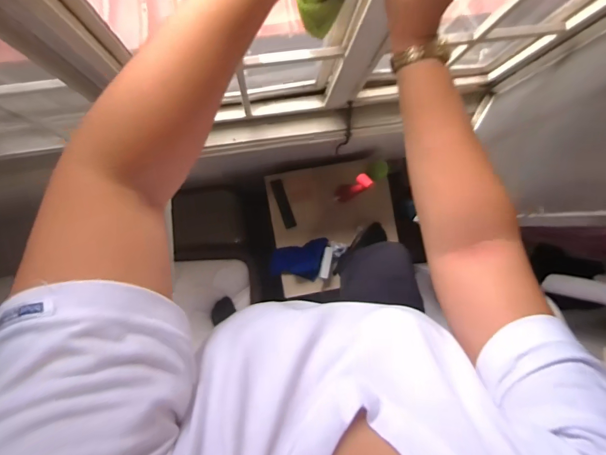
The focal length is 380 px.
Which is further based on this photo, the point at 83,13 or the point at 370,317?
the point at 83,13

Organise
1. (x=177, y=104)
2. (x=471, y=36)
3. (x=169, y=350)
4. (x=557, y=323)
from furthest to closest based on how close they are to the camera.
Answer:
(x=471, y=36) > (x=557, y=323) > (x=177, y=104) > (x=169, y=350)

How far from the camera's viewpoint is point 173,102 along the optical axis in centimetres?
25.3

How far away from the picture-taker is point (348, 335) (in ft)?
1.021

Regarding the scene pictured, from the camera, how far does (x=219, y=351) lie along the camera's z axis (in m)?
0.278

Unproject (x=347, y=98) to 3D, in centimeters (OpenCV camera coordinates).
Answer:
(9.7, -28.4, 84.2)

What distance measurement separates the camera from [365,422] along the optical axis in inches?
9.82

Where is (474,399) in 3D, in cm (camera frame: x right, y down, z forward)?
(11.5, 11.6, 25.7)

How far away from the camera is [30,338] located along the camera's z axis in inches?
7.69

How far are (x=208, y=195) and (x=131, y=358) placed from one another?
1.248 m

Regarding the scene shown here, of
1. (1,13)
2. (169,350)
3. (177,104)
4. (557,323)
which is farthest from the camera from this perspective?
(1,13)

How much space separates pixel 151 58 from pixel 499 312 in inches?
12.76

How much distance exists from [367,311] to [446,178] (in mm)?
146

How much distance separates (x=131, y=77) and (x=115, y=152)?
0.176 ft

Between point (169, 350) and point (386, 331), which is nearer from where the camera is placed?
point (169, 350)

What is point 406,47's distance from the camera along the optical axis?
367 mm

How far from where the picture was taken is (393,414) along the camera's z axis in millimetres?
256

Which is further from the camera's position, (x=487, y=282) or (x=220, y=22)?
(x=487, y=282)

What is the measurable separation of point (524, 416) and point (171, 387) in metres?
0.217

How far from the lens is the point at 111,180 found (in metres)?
0.239

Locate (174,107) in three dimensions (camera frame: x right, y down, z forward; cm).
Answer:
(-8.5, -8.0, 25.3)

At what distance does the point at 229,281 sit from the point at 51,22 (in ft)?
3.529

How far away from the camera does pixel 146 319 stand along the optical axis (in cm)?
21.4
